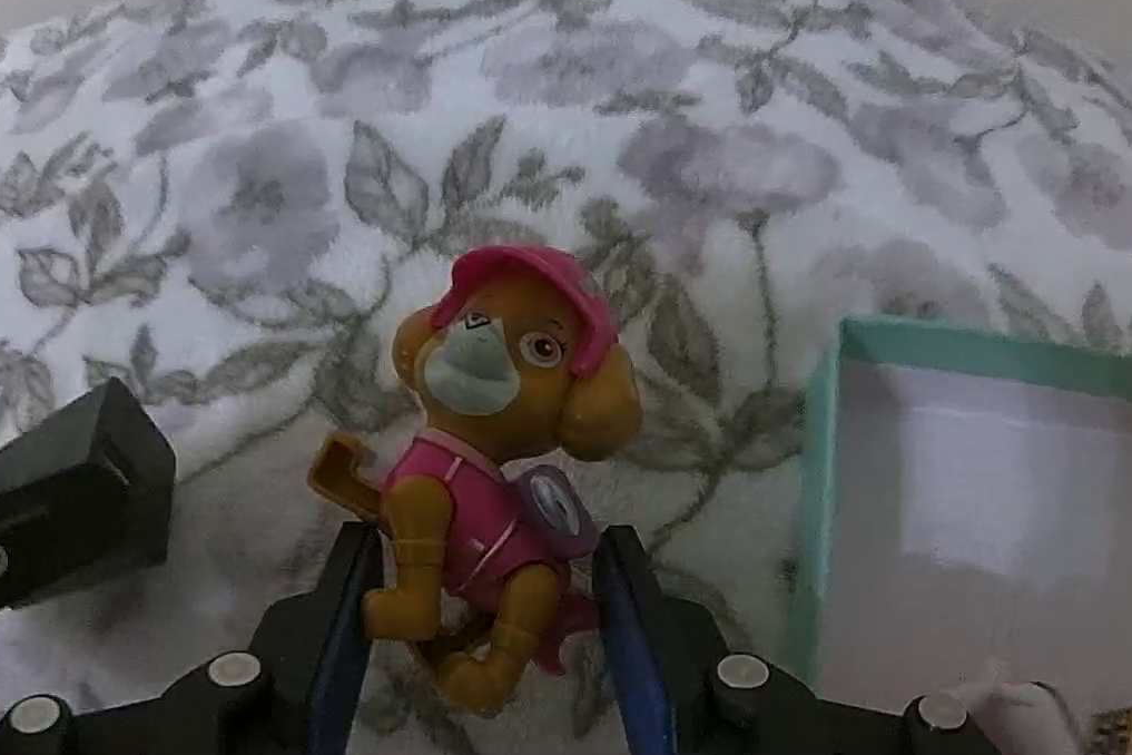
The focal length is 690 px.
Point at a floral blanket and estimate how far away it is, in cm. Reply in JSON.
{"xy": [204, 197], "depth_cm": 23.1}
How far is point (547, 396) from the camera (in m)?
0.112
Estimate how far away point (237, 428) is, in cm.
18.1
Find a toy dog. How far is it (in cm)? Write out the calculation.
Pixel: (513, 363)
Endpoints: (394, 640), (606, 302)
Span in the image = sqrt((606 - 394)^2 + (640 - 302)^2) = 399 px
Real span: about 6.5 cm
Distance from the camera = focal length * real span / span in the image = 690 * 6.5 / 399 = 11.2 cm
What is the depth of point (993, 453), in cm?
13.8
